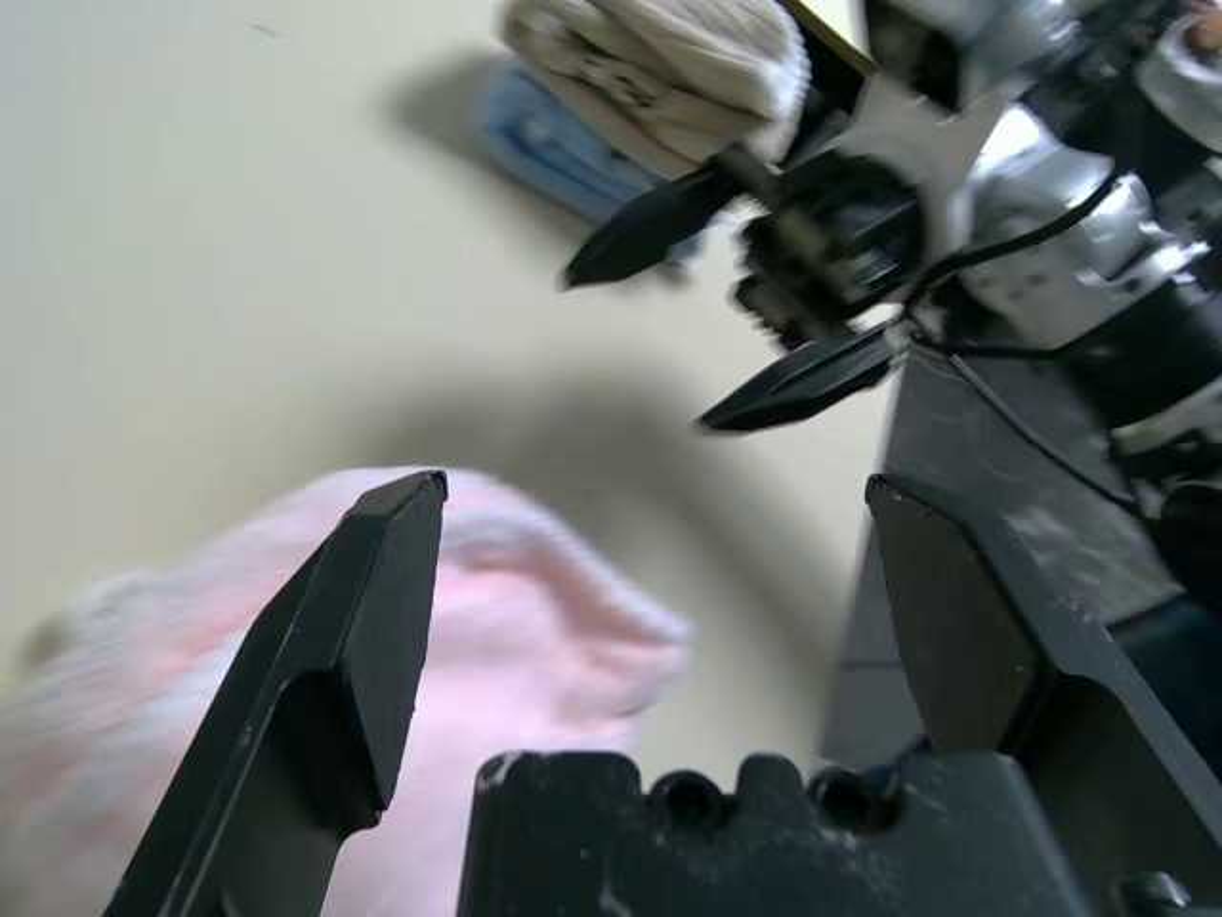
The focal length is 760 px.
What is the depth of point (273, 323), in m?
0.293
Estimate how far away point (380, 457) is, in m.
0.284
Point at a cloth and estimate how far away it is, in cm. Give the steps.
Location: (676, 81)
Edge pixels: (548, 89), (804, 89)
Size in pixels = 804 - 548 = 256 px
Physical size ≈ 13.9 cm
Depth = focal length * physical size / size in pixels = 760 * 13.9 / 256 = 41.3 cm
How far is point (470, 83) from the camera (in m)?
0.448
